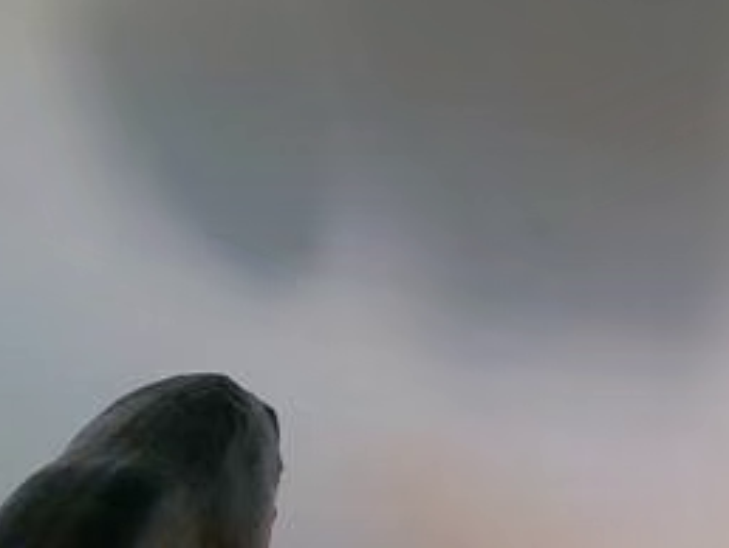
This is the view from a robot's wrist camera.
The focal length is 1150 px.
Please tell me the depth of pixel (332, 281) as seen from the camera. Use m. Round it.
Pixel (332, 281) sits about 0.14 meters away.
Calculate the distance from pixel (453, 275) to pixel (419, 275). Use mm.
That's roughly 4 millimeters.
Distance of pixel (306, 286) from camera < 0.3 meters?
yes
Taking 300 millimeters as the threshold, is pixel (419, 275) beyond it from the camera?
no
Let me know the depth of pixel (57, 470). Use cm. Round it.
8 centimeters.
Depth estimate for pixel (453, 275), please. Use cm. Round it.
14 centimeters from the camera.
